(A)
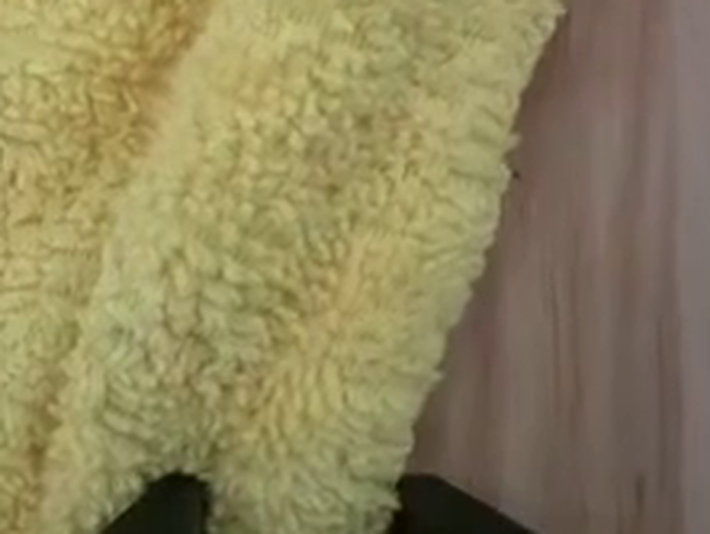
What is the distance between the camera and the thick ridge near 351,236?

105 mm.

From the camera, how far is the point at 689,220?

110 mm.

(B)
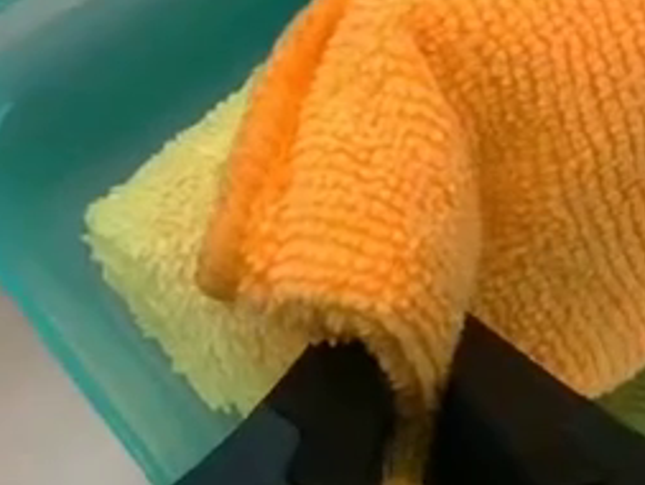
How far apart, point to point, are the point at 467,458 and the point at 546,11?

50 mm.

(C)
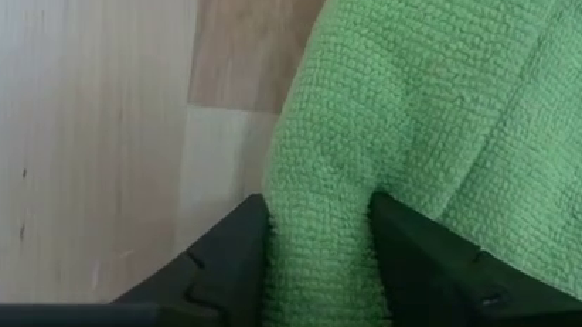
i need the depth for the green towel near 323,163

93 mm.

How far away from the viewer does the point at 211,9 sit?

101 mm.

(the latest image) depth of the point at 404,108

97 mm.

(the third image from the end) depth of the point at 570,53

113 mm.

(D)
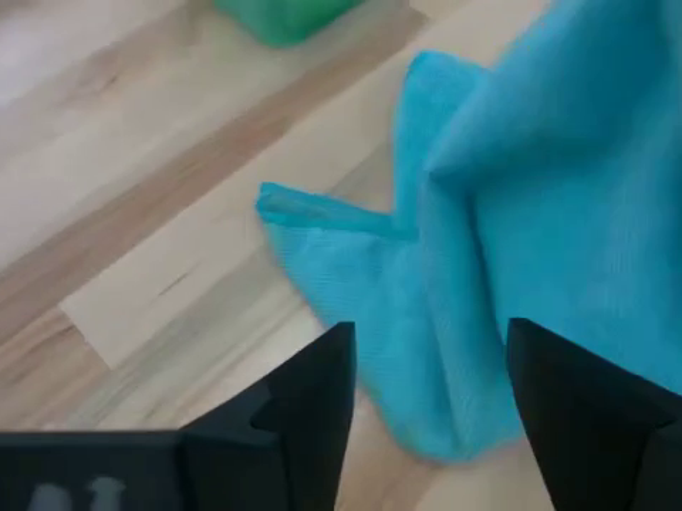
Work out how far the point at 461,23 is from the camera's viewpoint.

293 mm.

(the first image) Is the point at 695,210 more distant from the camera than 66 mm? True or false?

True.

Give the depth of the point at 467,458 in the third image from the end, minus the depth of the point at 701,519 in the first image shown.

-29 mm.

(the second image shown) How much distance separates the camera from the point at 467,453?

77 mm.

